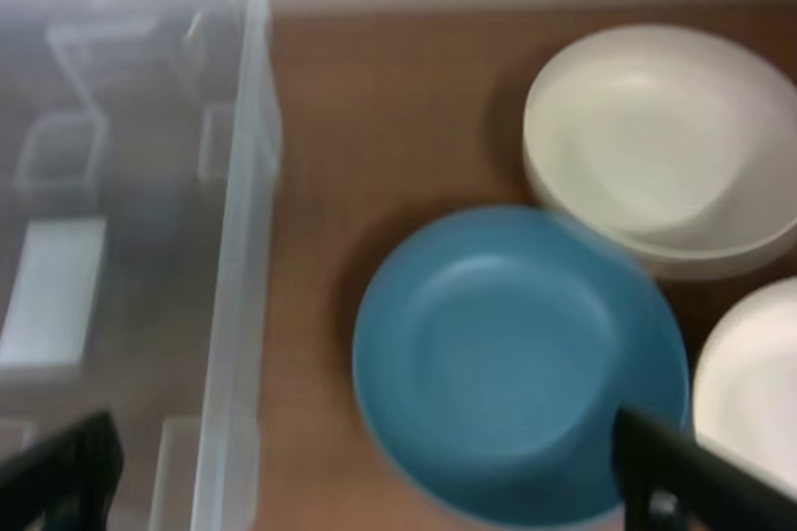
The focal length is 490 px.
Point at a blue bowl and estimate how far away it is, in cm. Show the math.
Location: (517, 334)
Endpoints: (418, 485), (611, 249)
Size in the image = sqrt((611 - 418)^2 + (485 - 249)^2) = 305 px
Actual size ≈ 20.0 cm
Depth = focal length * actual size / size in the image = 490 * 20.0 / 305 = 32.1 cm
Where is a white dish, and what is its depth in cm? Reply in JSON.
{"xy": [769, 370], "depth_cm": 33.0}
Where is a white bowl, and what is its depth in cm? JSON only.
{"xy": [675, 139], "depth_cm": 41.4}
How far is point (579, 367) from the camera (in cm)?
34.2
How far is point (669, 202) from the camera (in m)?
0.391
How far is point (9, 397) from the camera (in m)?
0.369
